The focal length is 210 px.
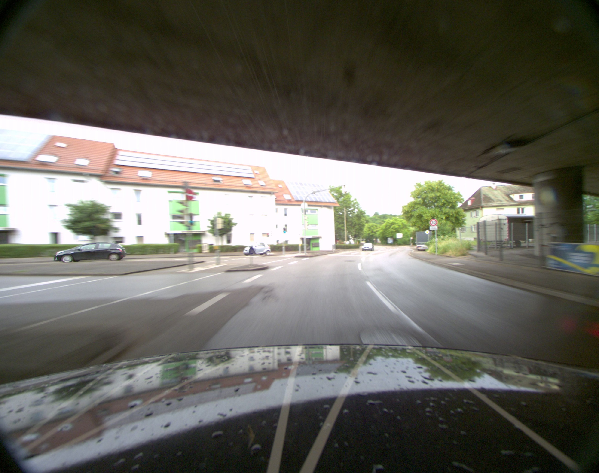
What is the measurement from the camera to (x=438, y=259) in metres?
15.1

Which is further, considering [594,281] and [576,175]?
[576,175]

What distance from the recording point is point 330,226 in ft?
135

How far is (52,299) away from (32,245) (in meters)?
20.2

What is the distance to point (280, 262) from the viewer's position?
1477 centimetres

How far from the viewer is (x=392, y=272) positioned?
10018mm

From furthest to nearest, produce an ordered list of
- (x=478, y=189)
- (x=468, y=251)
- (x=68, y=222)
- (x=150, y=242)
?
(x=478, y=189) > (x=150, y=242) > (x=68, y=222) > (x=468, y=251)

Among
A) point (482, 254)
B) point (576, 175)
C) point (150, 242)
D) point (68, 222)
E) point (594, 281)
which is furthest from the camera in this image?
point (150, 242)

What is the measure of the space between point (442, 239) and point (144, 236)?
1444 inches

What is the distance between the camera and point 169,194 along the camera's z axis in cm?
2603

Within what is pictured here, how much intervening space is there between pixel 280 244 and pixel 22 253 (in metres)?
27.0

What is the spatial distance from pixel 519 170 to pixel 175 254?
27.3m

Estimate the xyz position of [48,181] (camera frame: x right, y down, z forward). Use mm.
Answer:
(-25447, -5790, 21201)

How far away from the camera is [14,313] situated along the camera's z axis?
480cm

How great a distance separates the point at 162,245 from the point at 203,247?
4088 millimetres

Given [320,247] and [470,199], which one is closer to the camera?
[320,247]

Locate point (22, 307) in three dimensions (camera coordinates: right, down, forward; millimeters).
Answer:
(-6987, 1720, 5294)

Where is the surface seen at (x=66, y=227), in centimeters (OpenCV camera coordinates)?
(-2178, -103, 1956)

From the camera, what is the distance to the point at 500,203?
39456mm

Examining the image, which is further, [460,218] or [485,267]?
[460,218]

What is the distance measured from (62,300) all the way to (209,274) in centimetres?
446

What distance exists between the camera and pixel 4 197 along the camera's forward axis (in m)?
19.7

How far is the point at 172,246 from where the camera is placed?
23.1m
